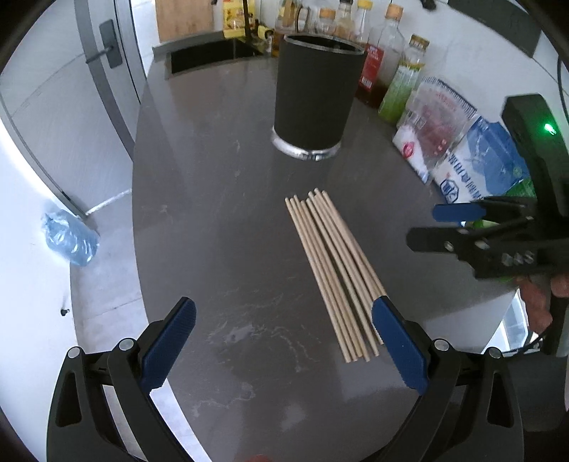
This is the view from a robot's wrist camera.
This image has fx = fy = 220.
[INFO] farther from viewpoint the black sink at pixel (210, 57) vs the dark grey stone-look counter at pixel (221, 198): black sink
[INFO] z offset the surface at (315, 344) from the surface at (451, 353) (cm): 14
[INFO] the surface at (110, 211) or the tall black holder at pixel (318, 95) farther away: surface at (110, 211)
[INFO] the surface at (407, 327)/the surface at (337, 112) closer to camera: surface at (407, 327)
